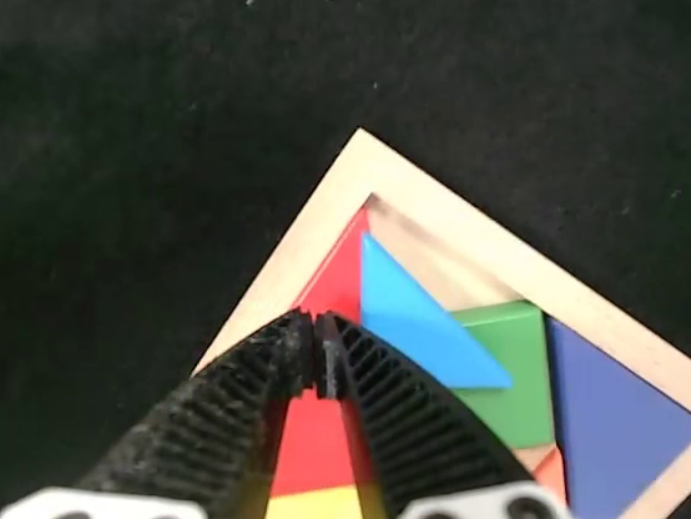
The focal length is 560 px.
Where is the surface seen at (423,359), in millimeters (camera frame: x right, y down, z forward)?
(19, 24, 137)

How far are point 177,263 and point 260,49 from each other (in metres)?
0.054

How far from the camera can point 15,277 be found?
0.458 ft

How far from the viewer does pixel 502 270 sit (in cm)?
13.8

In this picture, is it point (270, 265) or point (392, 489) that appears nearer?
point (392, 489)

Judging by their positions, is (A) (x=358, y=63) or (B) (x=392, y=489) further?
(A) (x=358, y=63)

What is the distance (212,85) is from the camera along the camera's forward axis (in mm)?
130

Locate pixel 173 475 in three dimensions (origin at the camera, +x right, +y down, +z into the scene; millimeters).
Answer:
(-25, 32, 84)

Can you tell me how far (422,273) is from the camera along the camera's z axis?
13.9 cm

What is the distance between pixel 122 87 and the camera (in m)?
0.130

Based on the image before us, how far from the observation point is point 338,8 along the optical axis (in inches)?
4.99

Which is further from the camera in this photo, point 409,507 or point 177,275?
point 177,275

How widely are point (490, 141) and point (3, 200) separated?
116mm

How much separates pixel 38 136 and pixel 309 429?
0.095 m

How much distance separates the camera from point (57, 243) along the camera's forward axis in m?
0.138

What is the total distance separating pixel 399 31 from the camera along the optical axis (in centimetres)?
12.8

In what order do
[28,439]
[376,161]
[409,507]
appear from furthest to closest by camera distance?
[28,439] → [376,161] → [409,507]

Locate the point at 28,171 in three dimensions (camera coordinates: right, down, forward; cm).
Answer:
(-7.4, -2.1, 13.4)

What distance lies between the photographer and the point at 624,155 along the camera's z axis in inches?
5.30

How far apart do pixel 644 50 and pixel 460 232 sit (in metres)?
0.059

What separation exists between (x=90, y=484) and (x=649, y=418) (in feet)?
0.424

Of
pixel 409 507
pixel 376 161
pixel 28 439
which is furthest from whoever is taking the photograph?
pixel 28 439

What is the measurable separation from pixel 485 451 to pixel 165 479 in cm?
4.9
